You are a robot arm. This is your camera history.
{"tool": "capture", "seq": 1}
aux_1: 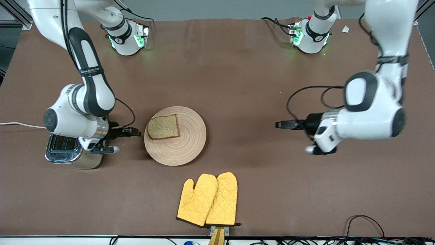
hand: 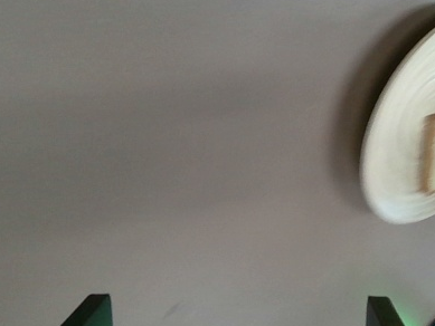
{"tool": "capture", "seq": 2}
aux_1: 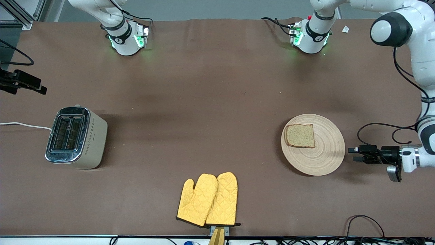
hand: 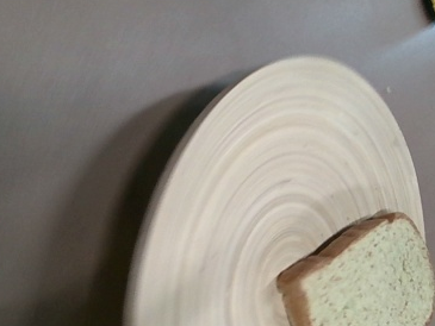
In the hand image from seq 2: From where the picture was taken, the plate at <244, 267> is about 276 millimeters away.
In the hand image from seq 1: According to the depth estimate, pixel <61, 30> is 327 millimeters from the camera.
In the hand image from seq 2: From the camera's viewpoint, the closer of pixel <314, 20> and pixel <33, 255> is pixel <33, 255>.
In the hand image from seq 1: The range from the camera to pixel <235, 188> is 471 millimeters.
